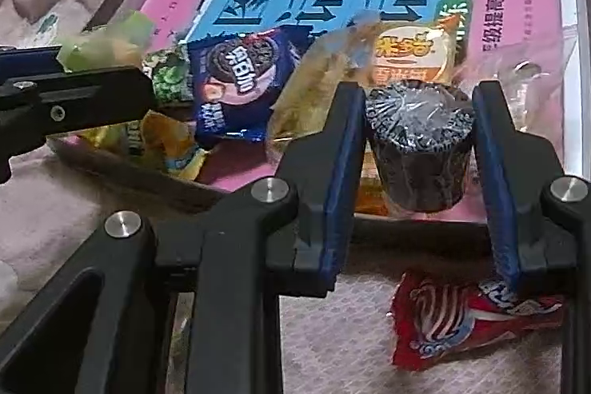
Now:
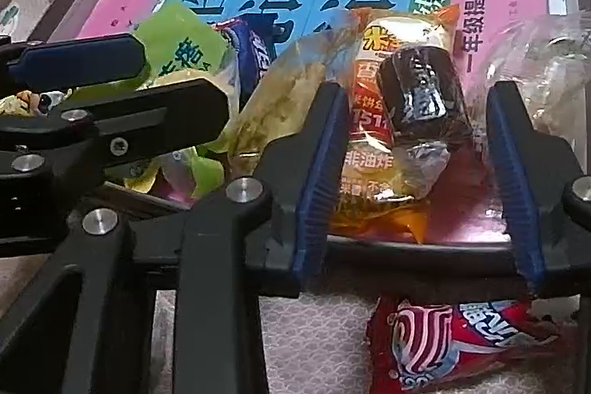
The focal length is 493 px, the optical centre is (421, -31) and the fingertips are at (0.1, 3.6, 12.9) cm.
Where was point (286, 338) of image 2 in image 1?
[318, 314]
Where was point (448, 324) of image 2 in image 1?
[465, 295]
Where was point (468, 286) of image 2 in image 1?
[483, 261]
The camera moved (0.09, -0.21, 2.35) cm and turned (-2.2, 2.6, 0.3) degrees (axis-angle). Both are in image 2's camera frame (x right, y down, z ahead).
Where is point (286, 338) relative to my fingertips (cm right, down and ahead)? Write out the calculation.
Same point in image 1: (318, 314)
Lens distortion: too large to triangulate
Depth by eye ≈ 12.7 cm
Right of the camera ≈ -4.5 cm
Down from the camera ≈ 12.4 cm
Offset = (right, down, depth) - fingertips = (-4.5, 12.4, 12.7) - (0.1, 3.6, 12.9) = (-4.6, 8.8, -0.2) cm
Would closing now pinch that exact spot? no
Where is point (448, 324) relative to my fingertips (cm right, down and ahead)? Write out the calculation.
Same point in image 1: (465, 295)
Lens distortion: too large to triangulate
Depth by eye ≈ 11.0 cm
Right of the camera ≈ 0.8 cm
Down from the camera ≈ 9.8 cm
Offset = (right, down, depth) - fingertips = (0.8, 9.8, 11.0) - (0.1, 3.6, 12.9) = (0.7, 6.2, -1.9) cm
Would closing now pinch that exact spot? no
